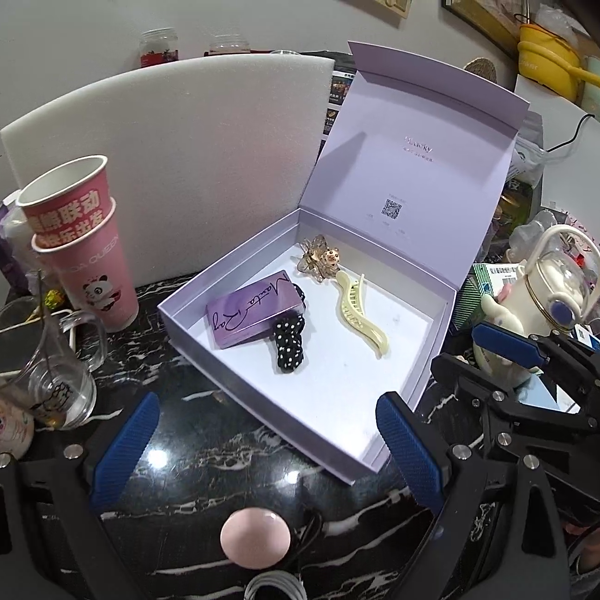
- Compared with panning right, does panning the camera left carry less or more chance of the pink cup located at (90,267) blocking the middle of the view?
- More
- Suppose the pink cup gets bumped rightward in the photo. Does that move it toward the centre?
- Yes
